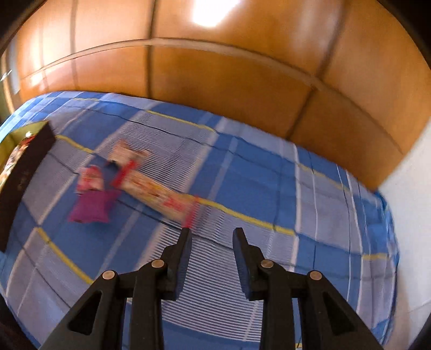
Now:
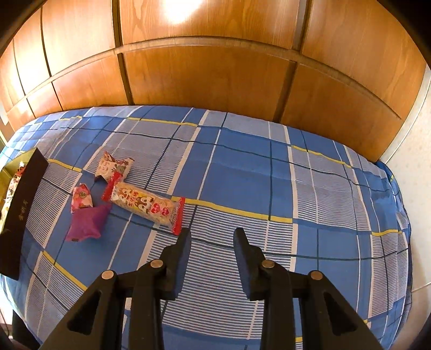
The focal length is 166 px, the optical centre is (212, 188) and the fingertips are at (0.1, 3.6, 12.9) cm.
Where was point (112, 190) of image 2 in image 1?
[125, 177]
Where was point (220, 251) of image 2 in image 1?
[226, 252]
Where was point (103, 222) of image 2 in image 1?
[110, 208]
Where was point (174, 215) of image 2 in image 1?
[186, 212]
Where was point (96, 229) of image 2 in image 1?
[104, 214]
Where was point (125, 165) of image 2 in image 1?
[141, 156]
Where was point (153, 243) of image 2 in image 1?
[162, 237]
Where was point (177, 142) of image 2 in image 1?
[194, 143]
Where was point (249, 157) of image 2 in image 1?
[260, 169]
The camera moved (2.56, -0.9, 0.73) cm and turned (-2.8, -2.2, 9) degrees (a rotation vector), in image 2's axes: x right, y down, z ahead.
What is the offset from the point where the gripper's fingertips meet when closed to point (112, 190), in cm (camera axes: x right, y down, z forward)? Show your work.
Same point in image 1: (125, 177)
Lens distortion: too large to triangulate
Estimated depth ≈ 19.4 cm
Right of the camera ≈ -13.3 cm
Down from the camera ≈ 0.2 cm
Offset = (right, down, depth) - fingertips = (-13.3, 0.2, 19.4) - (0.1, 3.6, 12.9) = (-13.4, -3.4, 6.5) cm
Between the fingers? no
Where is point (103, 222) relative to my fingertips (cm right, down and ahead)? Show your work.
Same point in image 1: (110, 208)
Lens distortion: too large to triangulate
Estimated depth ≈ 18.0 cm
Right of the camera ≈ -14.2 cm
Down from the camera ≈ 4.4 cm
Offset = (right, down, depth) - fingertips = (-14.2, 4.4, 18.0) - (0.1, 3.6, 12.9) = (-14.3, 0.8, 5.1) cm
Between the fingers? no
